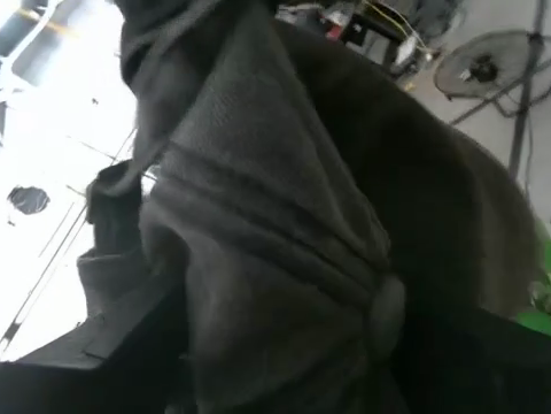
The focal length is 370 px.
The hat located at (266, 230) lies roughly 0.034 meters from the fingertips.
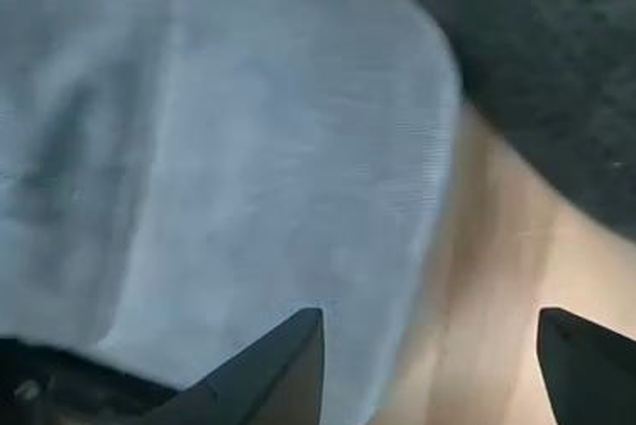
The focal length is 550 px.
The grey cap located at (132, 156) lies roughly 0.076 meters from the fingertips.
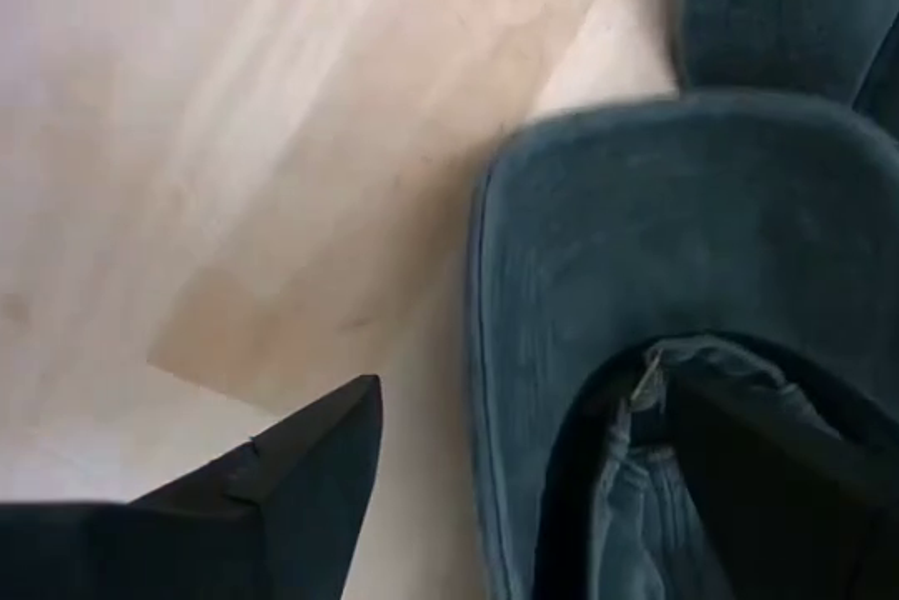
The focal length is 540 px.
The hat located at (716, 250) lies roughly 0.094 meters from the fingertips.
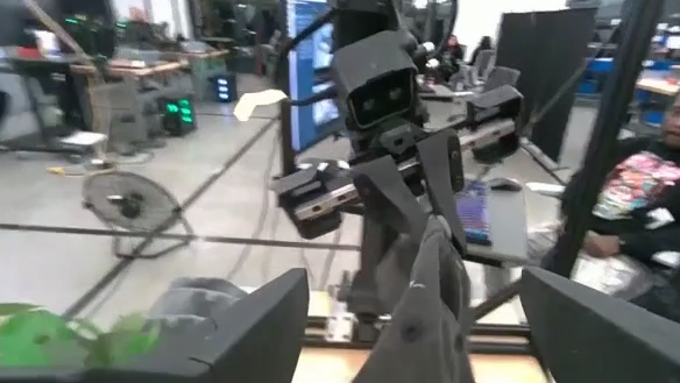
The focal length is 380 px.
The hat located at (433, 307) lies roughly 0.079 meters from the fingertips.
